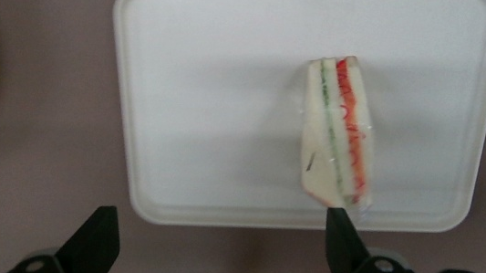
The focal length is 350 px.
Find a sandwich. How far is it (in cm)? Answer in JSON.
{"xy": [337, 144], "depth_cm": 30.8}
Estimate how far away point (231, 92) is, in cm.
37.4
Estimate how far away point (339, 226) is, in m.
0.127
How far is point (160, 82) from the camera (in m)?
0.373
